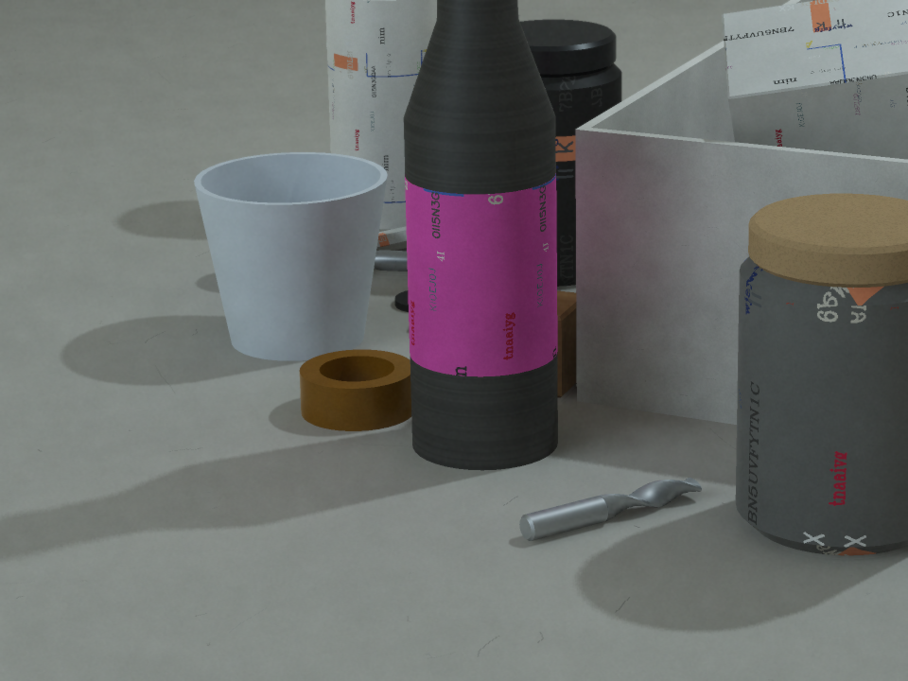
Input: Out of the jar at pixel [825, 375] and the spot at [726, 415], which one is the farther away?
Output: the spot at [726, 415]
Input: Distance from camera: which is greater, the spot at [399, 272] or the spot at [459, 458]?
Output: the spot at [399, 272]
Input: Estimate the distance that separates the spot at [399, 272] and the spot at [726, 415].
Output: 10.1 inches
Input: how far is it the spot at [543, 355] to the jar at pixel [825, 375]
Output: 5.8 inches
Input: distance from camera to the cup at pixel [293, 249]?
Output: 45.2 inches
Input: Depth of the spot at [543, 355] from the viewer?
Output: 41.1 inches
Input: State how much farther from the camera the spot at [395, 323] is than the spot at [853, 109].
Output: 6.5 inches
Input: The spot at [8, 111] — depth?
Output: 63.8 inches
